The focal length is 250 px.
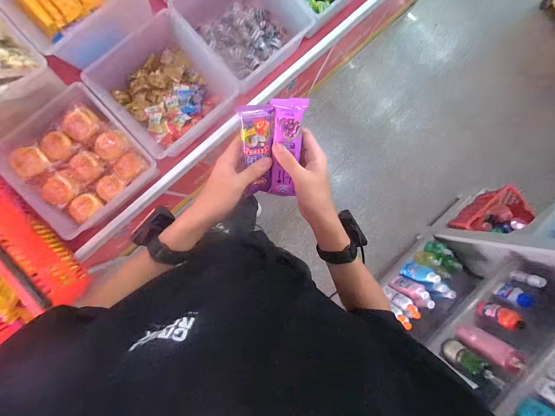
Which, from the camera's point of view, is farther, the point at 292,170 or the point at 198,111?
the point at 198,111

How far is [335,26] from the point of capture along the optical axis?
851 millimetres

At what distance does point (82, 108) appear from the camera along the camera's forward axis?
677mm

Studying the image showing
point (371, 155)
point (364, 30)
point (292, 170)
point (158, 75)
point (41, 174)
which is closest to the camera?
point (292, 170)

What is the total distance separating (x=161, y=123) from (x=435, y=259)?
60.92 inches

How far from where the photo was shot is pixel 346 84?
162.2 centimetres

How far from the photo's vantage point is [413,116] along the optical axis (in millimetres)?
1735

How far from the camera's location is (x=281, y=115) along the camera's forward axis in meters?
0.346

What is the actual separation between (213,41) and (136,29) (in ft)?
0.766

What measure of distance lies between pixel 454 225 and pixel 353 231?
149.5 cm

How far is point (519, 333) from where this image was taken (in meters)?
1.003

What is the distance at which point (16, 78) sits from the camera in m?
0.578

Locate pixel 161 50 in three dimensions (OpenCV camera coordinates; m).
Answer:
(-0.345, -0.466, 0.748)

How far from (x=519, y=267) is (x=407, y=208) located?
763 millimetres

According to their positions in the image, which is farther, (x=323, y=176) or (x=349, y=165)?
(x=349, y=165)

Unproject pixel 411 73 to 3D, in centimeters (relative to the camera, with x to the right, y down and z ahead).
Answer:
(87.7, -88.0, 165.6)

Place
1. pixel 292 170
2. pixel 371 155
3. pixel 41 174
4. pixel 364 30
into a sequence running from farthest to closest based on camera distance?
1. pixel 371 155
2. pixel 364 30
3. pixel 41 174
4. pixel 292 170

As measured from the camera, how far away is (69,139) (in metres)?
0.684

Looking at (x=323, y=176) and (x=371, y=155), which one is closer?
(x=323, y=176)

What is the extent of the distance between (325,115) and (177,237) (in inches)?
57.04

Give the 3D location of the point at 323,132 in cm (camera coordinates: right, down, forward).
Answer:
(29.8, -48.4, 161.7)

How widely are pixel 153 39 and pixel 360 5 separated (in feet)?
2.284

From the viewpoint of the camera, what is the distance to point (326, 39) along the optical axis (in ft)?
2.876
